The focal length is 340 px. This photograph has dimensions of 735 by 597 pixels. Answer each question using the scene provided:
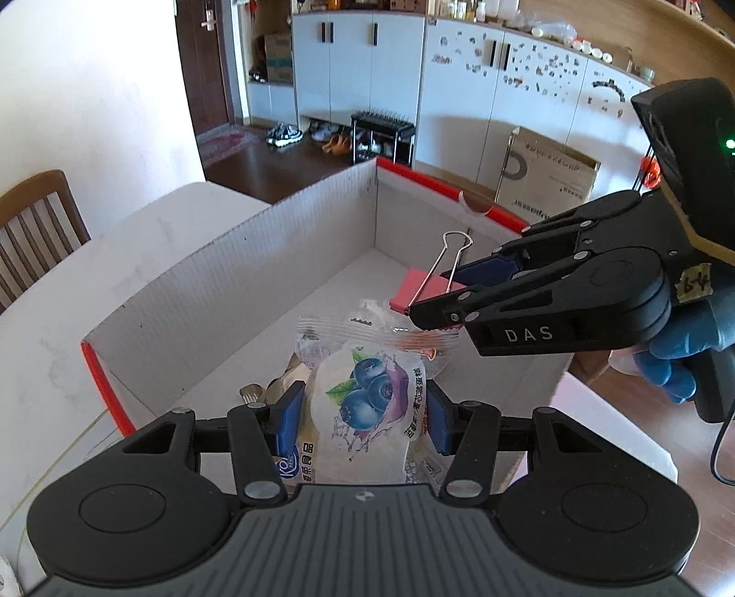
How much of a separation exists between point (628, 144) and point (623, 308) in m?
1.661

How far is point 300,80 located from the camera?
201.2 centimetres

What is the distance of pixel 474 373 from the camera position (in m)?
0.272

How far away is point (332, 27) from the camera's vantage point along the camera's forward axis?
1590 mm

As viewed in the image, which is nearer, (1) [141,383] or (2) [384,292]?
(1) [141,383]

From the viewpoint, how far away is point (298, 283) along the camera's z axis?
0.995ft

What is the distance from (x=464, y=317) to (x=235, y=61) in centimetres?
301.1

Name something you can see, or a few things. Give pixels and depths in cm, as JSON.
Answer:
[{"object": "blueberry snack packet", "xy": [367, 408], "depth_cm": 12.2}, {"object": "open red cardboard box", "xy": [239, 271], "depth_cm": 24.0}, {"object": "clip", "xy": [420, 287], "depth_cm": 21.5}]

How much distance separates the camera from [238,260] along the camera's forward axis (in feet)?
0.770

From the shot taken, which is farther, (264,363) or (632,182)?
(632,182)

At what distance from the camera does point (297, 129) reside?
230.8 cm

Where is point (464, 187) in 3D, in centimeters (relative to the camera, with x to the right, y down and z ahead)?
(57.1, -68.2, 183.0)

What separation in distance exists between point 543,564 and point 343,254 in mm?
314

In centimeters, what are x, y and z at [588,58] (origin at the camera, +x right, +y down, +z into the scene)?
(97.7, -108.1, 95.8)

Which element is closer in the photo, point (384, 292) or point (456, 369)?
point (456, 369)

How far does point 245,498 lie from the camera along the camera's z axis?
0.185 ft

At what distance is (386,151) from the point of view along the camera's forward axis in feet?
6.377

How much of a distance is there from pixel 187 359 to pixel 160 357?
0.027m
